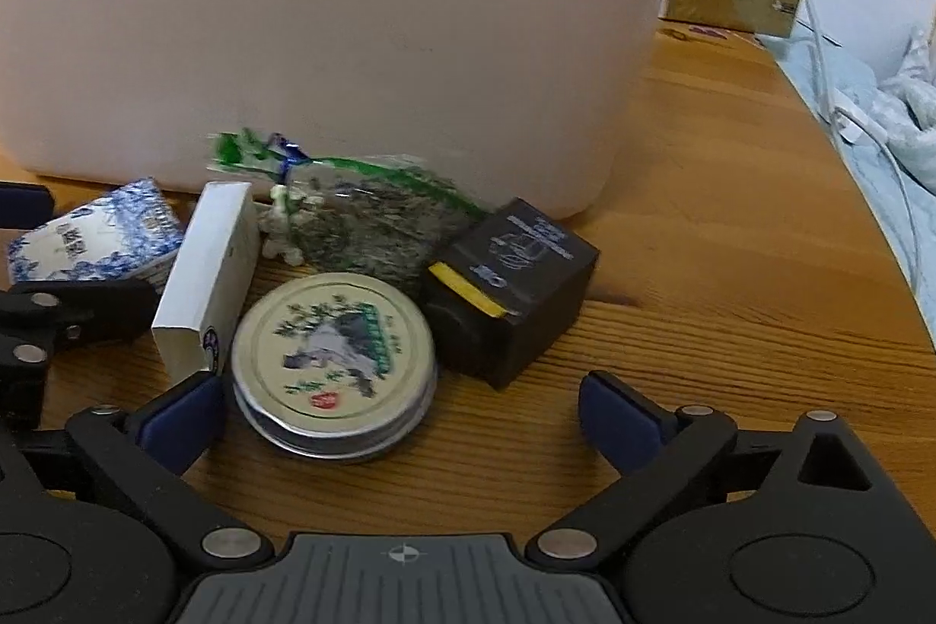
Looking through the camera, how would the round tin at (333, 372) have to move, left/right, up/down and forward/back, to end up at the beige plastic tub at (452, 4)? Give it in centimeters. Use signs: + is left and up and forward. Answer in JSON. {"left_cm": -3.0, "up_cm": 9.3, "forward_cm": -0.5}
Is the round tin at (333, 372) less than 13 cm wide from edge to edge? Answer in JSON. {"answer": true}
